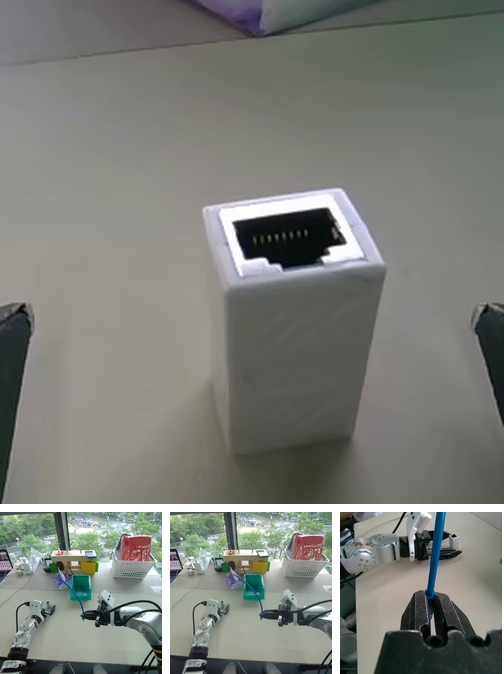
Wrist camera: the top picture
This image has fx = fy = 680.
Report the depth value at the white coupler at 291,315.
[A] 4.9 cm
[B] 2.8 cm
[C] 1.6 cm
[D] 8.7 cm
[D] 8.7 cm

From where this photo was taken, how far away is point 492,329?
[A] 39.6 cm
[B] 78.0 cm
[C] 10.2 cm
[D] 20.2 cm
[C] 10.2 cm

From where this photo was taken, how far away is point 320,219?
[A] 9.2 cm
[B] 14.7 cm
[A] 9.2 cm

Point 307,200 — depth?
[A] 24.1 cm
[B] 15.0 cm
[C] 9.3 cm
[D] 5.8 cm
[C] 9.3 cm

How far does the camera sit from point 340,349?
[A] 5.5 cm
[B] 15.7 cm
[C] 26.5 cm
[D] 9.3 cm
[D] 9.3 cm

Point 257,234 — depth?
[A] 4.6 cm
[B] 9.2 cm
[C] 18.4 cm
[B] 9.2 cm

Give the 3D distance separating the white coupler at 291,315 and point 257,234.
1.2 cm.

